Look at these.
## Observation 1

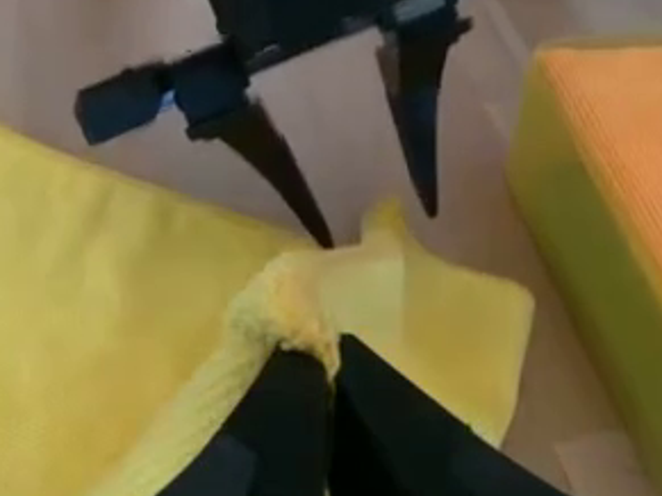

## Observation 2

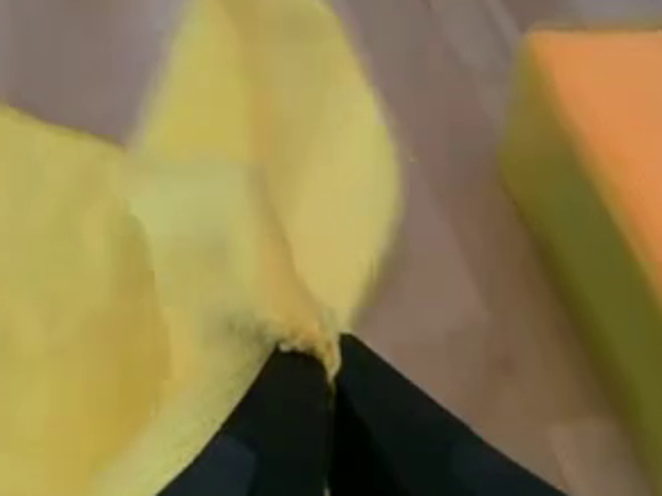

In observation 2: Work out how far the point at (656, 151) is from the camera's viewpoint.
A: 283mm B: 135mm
A
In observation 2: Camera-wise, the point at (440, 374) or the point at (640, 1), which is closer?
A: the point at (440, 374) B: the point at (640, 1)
A
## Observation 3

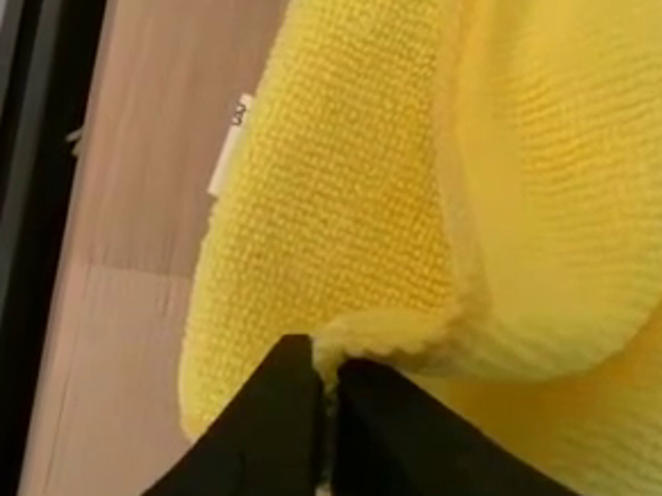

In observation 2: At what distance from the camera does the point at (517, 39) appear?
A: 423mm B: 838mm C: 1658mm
A
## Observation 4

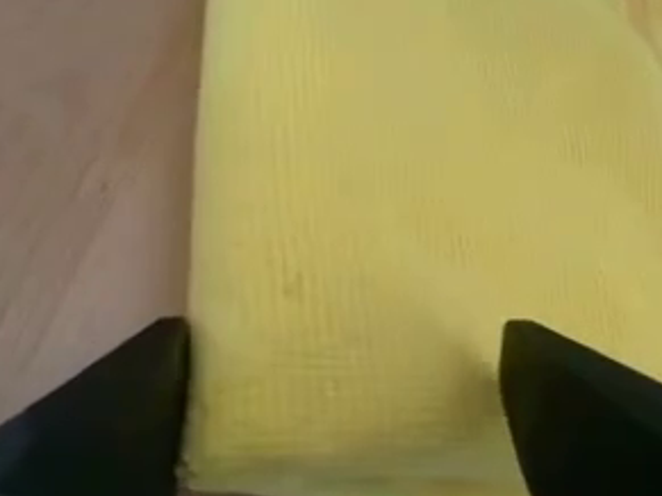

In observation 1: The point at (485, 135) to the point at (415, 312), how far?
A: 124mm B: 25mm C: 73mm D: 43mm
A
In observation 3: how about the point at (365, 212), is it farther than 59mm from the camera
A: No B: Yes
B
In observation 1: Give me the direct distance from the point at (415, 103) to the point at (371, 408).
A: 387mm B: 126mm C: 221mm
C
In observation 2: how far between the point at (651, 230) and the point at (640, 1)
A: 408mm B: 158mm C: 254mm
C
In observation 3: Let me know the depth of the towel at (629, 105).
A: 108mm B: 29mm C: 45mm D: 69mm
A
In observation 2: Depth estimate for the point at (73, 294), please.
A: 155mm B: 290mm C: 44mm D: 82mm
B
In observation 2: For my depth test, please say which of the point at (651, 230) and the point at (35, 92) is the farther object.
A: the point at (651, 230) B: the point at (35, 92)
B
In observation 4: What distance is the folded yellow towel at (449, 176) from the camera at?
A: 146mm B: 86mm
A
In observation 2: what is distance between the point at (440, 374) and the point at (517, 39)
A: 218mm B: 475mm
A
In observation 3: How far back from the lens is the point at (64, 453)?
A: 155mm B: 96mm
A
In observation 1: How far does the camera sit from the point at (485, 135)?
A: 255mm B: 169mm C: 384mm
C
